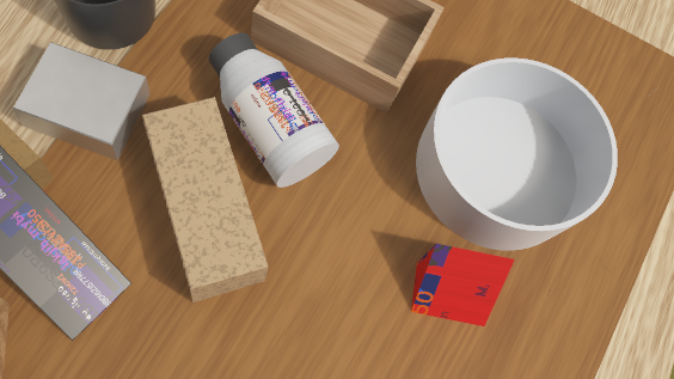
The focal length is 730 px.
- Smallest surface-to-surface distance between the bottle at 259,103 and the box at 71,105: 4.1 centimeters
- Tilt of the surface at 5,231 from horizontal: 24 degrees
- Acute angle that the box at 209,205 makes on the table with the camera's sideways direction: 71 degrees
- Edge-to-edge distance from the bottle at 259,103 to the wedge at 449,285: 8.2 centimeters
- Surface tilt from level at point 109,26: 87 degrees
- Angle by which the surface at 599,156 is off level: 89 degrees
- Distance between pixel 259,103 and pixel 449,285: 15.3 centimeters
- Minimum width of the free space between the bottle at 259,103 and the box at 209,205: 0.6 centimeters
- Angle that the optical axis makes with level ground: 69 degrees
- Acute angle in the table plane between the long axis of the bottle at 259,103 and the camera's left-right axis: 56 degrees
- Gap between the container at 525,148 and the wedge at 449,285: 1.6 centimeters
